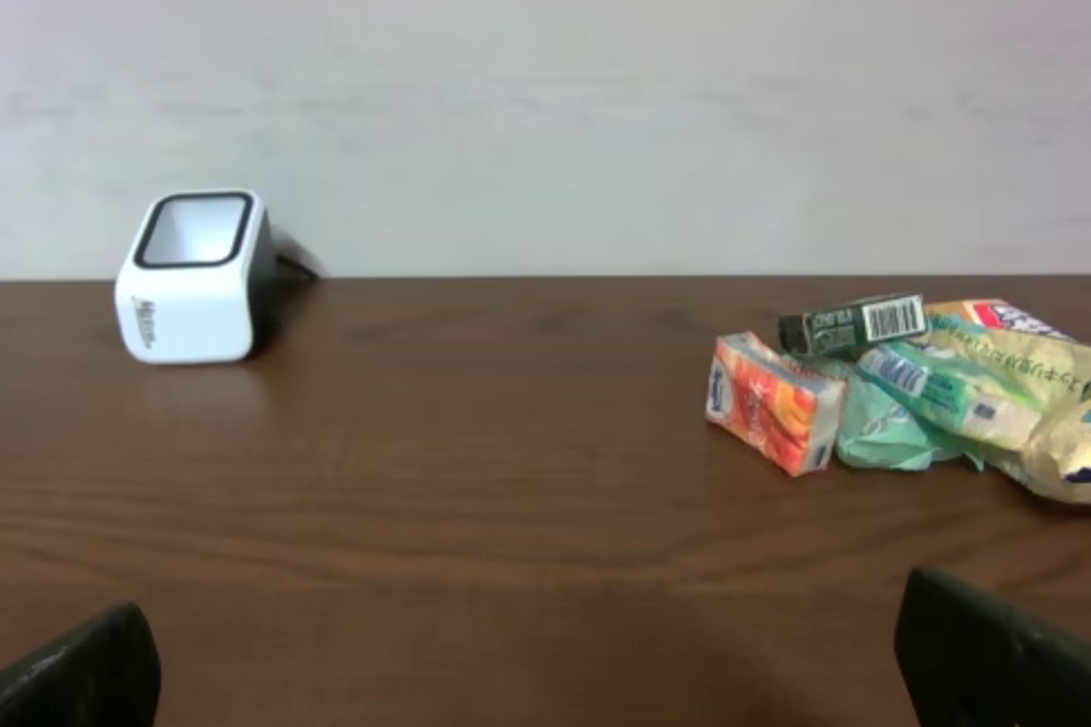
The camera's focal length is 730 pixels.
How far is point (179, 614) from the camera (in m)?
0.312
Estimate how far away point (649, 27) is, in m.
0.516
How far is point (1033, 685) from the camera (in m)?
0.069
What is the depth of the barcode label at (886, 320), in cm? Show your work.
True size ~ 3.3 cm
Endpoints: (865, 324), (924, 313)
Size in pixels = sqrt((924 - 865)**2 + (324 - 313)**2) = 60 px
Depth = focal length * true size / size in pixels = 730 * 3.3 / 60 = 40.1 cm
